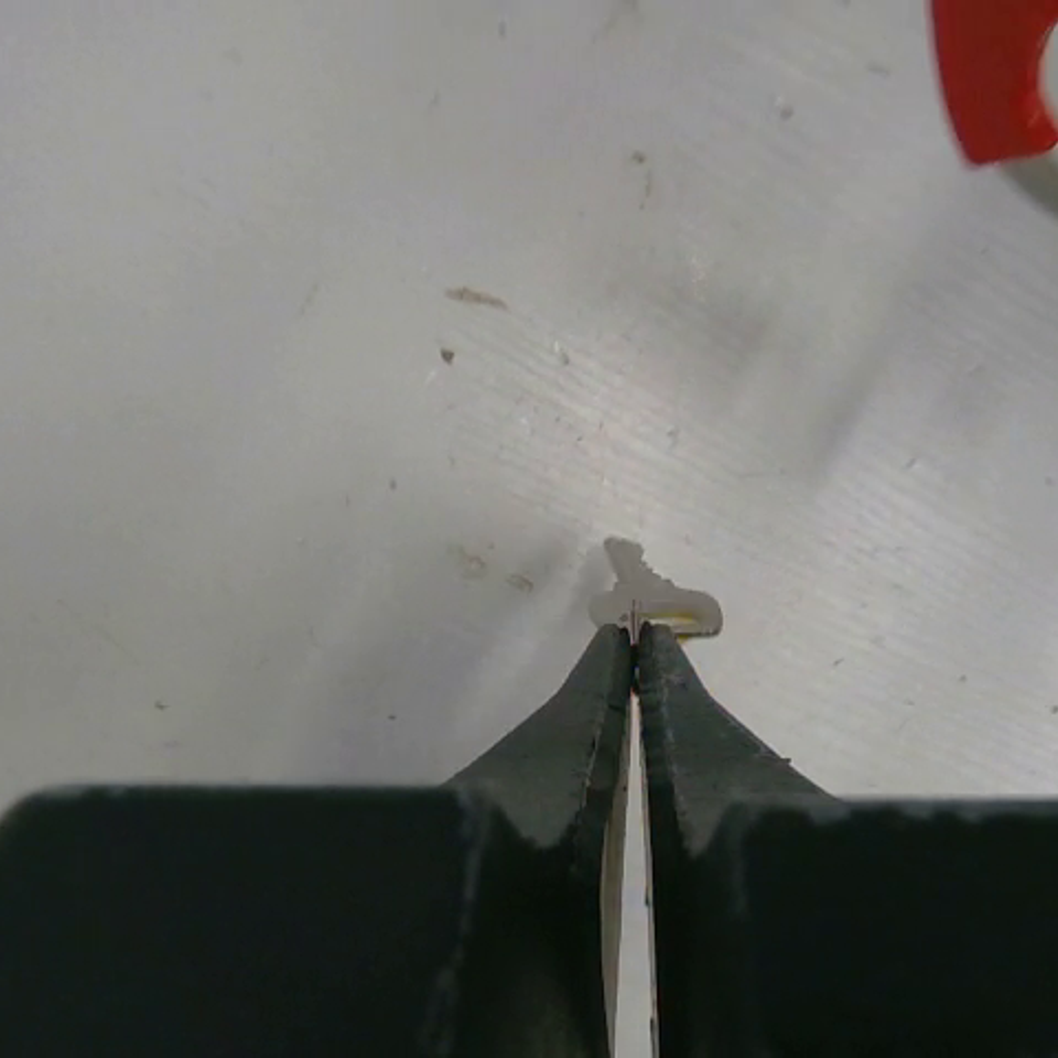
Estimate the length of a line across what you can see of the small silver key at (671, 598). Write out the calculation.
Physical span ≈ 2.9 cm
Edges: (614, 584), (721, 611)
Span in pixels = √((721 - 614)² + (611 - 584)²) = 110 px
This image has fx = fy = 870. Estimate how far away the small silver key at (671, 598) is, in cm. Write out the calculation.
Distance from the camera = focal length × physical span / span in pixels = 870 × 2.9 / 110 = 22.9 cm
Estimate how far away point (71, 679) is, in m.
0.206
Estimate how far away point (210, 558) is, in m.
0.210
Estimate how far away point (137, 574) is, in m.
0.208
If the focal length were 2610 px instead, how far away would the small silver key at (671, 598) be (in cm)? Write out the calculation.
Distance from the camera = focal length × physical span / span in pixels = 2610 × 2.9 / 110 = 68.8 cm
